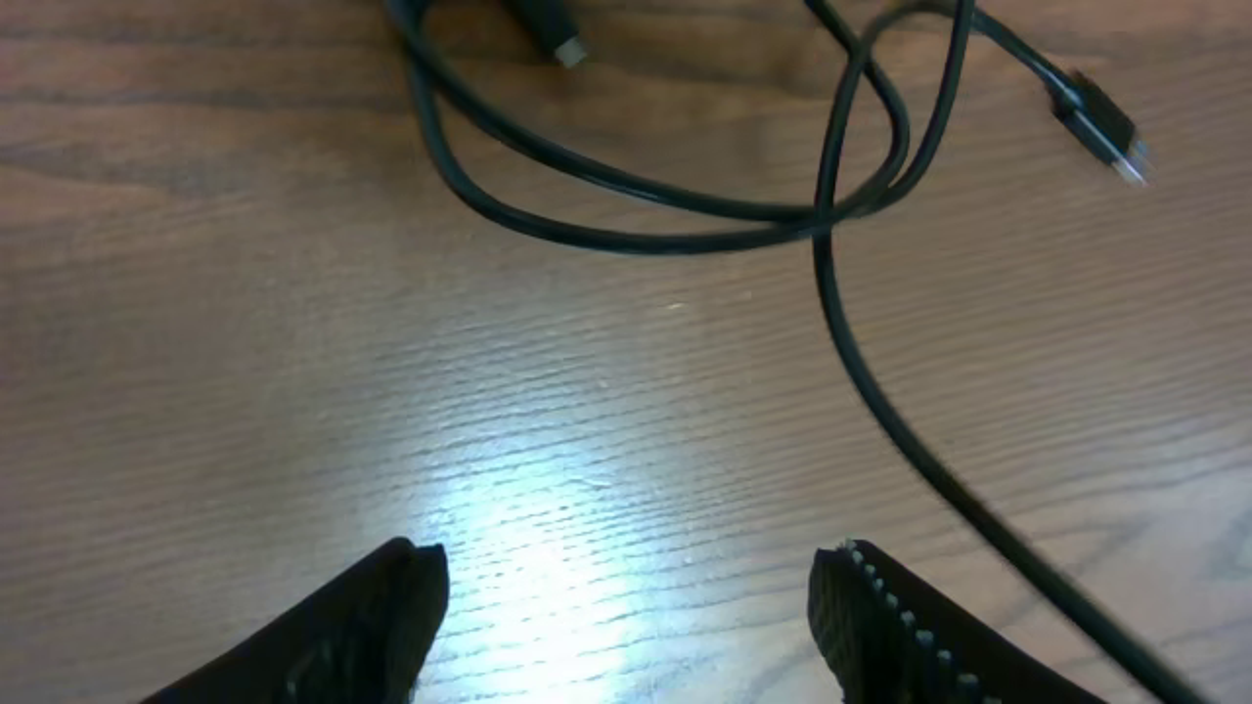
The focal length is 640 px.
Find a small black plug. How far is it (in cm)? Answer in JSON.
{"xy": [1088, 114], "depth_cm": 21.0}
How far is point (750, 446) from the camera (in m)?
0.214
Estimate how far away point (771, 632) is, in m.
0.233
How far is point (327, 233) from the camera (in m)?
0.171
